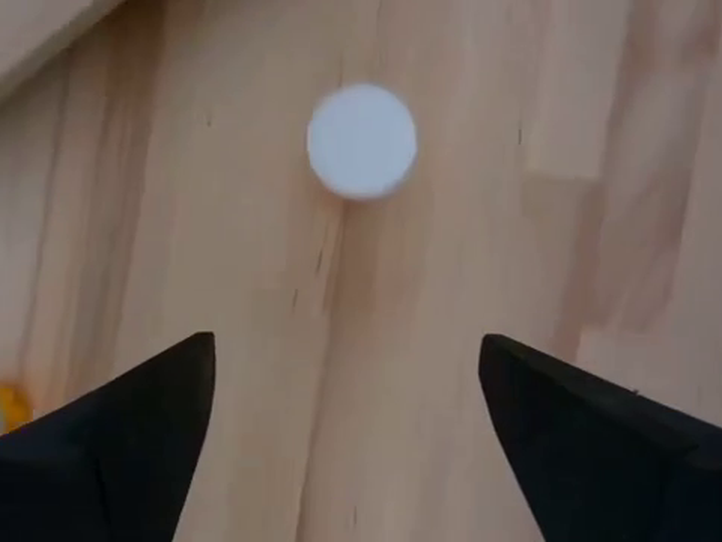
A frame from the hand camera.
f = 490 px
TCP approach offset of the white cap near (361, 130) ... 10.7 cm.
